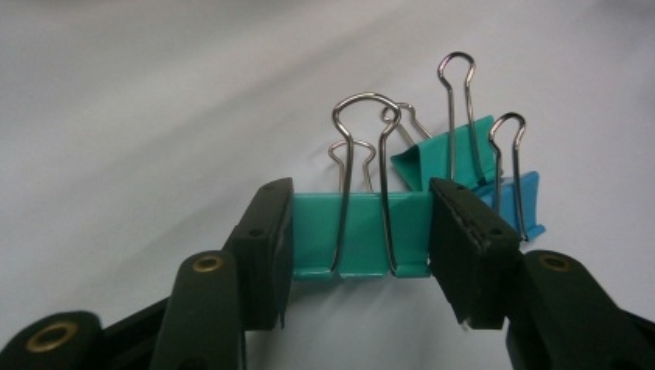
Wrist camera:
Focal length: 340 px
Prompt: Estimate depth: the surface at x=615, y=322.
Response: 51 mm

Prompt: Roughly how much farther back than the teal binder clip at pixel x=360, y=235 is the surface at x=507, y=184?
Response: 26 mm

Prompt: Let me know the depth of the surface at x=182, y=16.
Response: 164 mm

